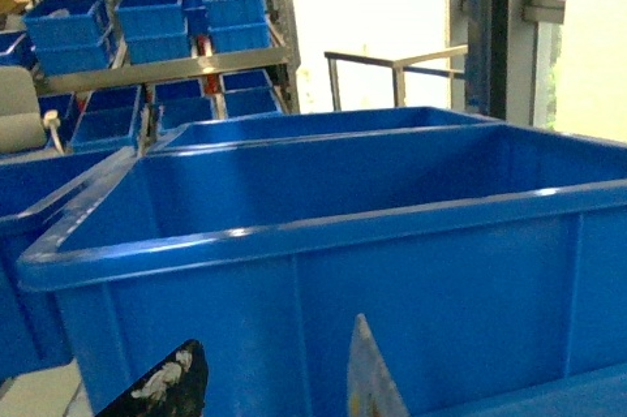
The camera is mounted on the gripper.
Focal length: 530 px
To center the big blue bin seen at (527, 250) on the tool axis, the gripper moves 9.1 centimeters to the right and 11.6 centimeters down.
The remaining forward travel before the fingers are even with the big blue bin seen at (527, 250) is 22.0 centimeters.
